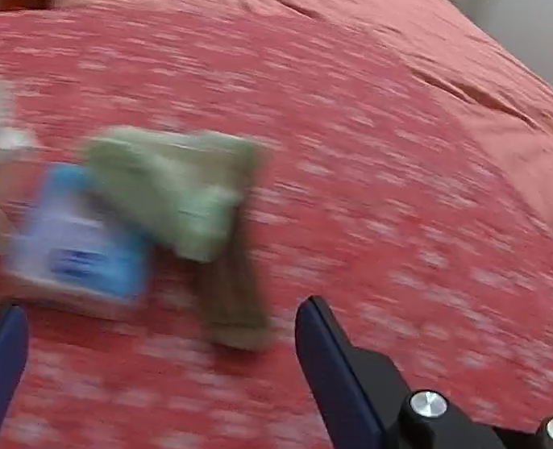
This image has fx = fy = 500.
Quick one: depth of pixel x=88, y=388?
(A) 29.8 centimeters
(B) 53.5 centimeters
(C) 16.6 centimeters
(C)
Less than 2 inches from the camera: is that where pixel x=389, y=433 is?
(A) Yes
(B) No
(B)
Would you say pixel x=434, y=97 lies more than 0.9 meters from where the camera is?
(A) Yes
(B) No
(B)
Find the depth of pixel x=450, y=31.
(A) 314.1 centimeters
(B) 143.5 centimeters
(B)
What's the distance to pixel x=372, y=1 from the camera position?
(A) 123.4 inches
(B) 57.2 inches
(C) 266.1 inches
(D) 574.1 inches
(B)
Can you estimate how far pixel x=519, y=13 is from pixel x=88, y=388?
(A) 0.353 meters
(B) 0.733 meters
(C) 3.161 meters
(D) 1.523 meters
(C)
